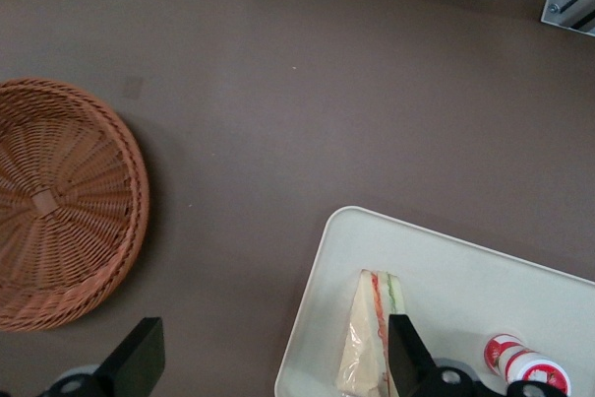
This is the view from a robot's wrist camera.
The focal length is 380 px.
> Operator question: how far should I jog the arm left/right and up/down to center on the sandwich seen at <371, 343>? In mm, please. Positive means left and down.
[-89, 164]
> depth of the basket seen at <54, 206>
In mm, please.
482
> How far off are the gripper fingertips from the tray seen at <476, 273>? In mm, please.
384
> How far forward of the tool tip is the sandwich seen at <371, 343>, along the tool axis? In mm, please.
226
